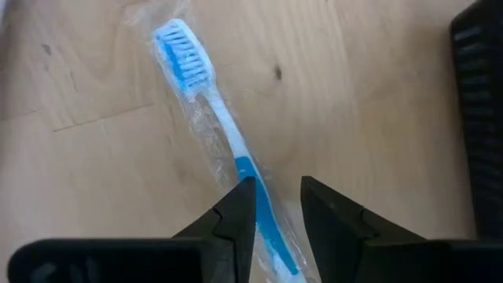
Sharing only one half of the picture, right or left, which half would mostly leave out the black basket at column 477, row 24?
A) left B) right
A
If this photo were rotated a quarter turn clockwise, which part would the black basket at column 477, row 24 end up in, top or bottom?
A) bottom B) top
A
